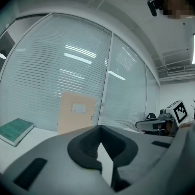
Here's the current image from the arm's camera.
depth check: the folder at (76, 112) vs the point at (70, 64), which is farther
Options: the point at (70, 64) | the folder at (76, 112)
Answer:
the point at (70, 64)
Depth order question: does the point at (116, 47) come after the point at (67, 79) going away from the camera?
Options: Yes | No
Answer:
Yes
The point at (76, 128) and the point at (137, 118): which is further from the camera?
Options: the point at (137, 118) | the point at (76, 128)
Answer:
the point at (137, 118)
